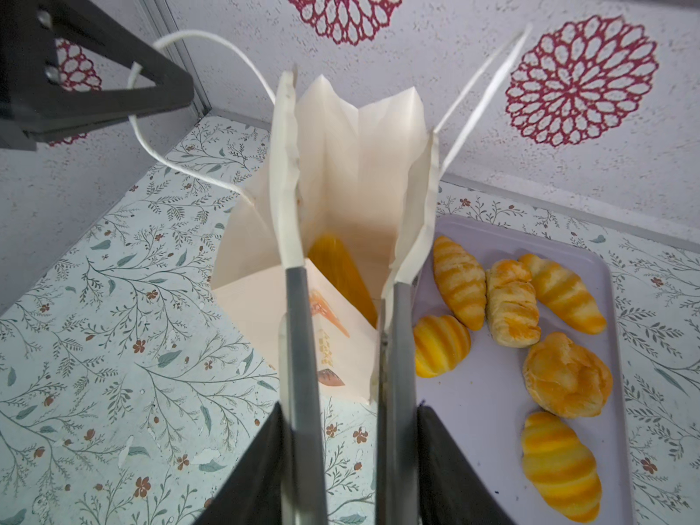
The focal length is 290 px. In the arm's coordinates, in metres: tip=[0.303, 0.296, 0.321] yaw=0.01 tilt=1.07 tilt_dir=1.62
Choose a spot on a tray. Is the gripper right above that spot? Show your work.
Tray: pixel (482, 409)
Going straight down, the gripper lands at: (371, 457)
Error right in the picture: about 0.139 m
Error up in the picture: about 0.046 m
Picture right, in the arm's axes = (cos(yaw), sin(yaw)) = (cos(0.01), sin(0.01)) = (1.000, 0.010)
Picture up, in the arm's axes = (-sin(yaw), cos(yaw)) = (-0.010, 1.000)
Move = error right * picture right + error up * picture up = 0.139 * (1.000, 0.010) + 0.046 * (-0.010, 1.000) = (0.139, 0.047) m
Goal = tip + move = (0.303, 0.296) + (0.139, 0.047) = (0.442, 0.343) m
Length of the move = sqrt(0.139^2 + 0.047^2) = 0.147 m
Lined up (within 0.02 m)? 0.147 >= 0.02, so no
